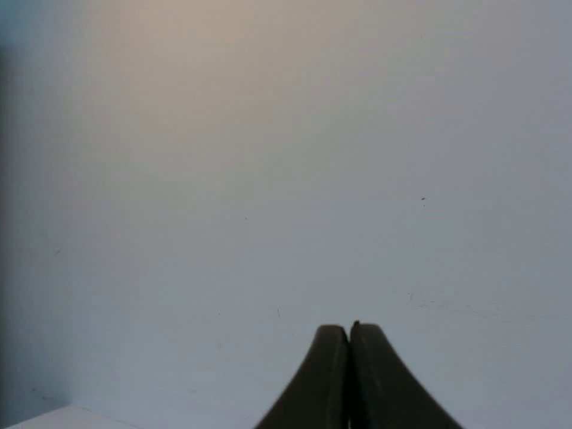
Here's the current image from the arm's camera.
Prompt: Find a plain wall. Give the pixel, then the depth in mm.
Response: (x=356, y=149), 535 millimetres

